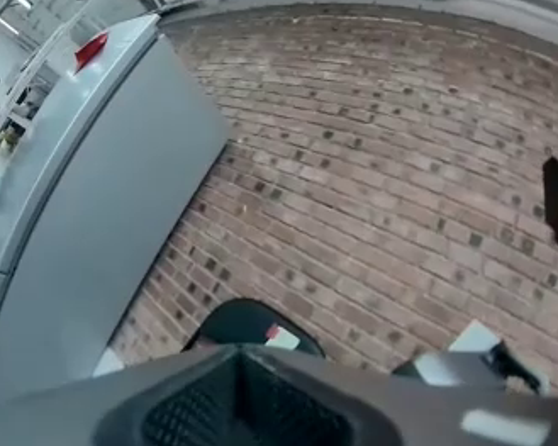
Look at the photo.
The depth gap between the spot at column 412, row 182 and the farther spot at column 197, row 33 is 0.80 meters.
The 3D distance between the spot at column 246, row 139 and the spot at column 5, row 194 comes to 0.94 meters.
The spot at column 246, row 139 has a depth from the camera of 1.07 meters.
Between the spot at column 412, row 182 and the spot at column 109, row 160, the distance is 0.93 meters.
The range from the camera to the spot at column 5, row 194 is 0.54 meters.
The spot at column 307, row 307 appears at a camera distance of 0.77 meters.
Looking at the spot at column 131, row 4 and the spot at column 109, row 160, what sits nearer the lens is the spot at column 109, row 160.
Taking depth into account, the spot at column 307, row 307 and the spot at column 131, row 4 are 2.94 meters apart.
